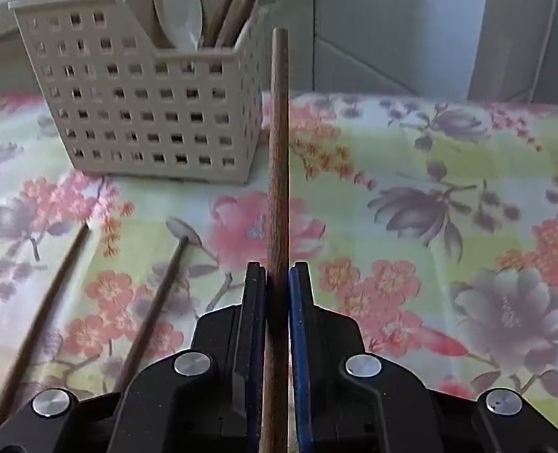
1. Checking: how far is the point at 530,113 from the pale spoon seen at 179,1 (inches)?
13.1
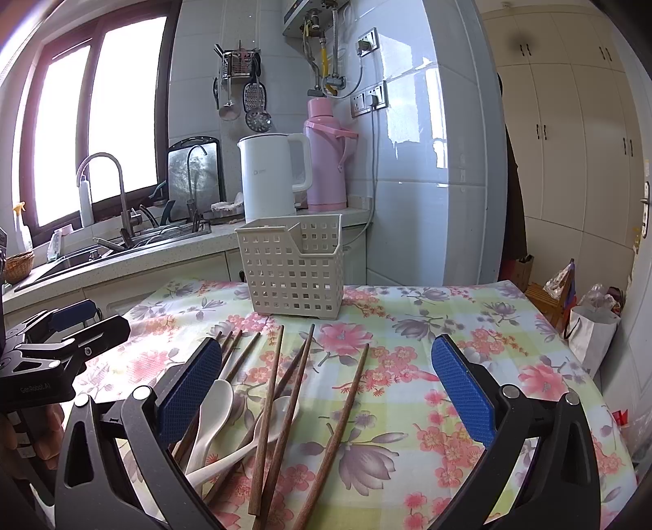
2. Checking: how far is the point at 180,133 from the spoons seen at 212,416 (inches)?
46.3
